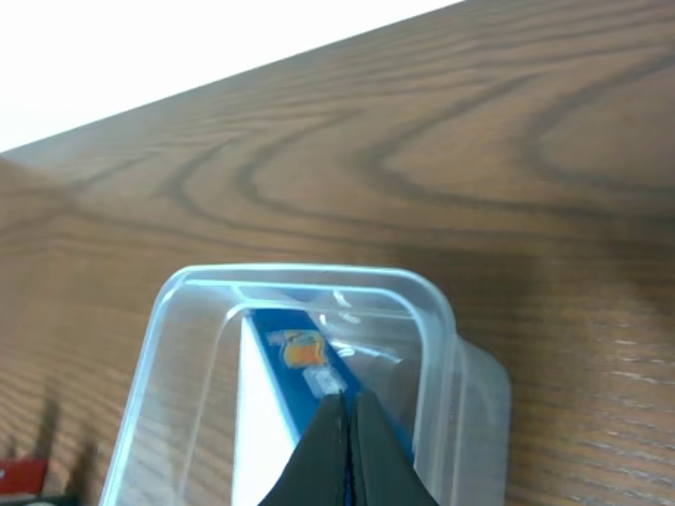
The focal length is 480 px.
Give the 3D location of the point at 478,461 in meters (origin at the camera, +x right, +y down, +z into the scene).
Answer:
(0.054, 0.080, 0.181)

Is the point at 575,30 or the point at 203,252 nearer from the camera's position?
the point at 575,30

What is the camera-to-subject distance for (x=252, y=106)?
1.225 ft

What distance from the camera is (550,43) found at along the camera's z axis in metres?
0.240

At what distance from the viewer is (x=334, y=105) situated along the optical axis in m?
0.320

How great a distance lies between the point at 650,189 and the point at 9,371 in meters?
0.561

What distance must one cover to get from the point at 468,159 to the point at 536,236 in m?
0.057

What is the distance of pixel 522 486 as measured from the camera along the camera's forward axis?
18.9cm

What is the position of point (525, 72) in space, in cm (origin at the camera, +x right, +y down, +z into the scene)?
(9.7, -9.3, 24.4)

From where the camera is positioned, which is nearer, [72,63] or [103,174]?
[72,63]

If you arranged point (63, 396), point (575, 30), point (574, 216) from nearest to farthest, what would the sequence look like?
point (574, 216) → point (575, 30) → point (63, 396)

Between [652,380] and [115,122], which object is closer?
[652,380]

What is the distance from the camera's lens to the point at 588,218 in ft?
0.672

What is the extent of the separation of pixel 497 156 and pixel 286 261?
141 mm

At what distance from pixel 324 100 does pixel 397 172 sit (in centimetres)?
9.1

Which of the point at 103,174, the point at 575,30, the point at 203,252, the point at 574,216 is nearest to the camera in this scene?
the point at 574,216

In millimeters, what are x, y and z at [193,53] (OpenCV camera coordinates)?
(-114, -158, 381)

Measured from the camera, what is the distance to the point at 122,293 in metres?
0.402

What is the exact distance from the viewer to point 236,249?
334mm

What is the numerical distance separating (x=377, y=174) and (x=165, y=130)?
251 mm

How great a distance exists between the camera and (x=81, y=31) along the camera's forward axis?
0.376 meters

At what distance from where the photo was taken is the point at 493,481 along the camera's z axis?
7.37 inches

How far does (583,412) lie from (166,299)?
0.171 metres
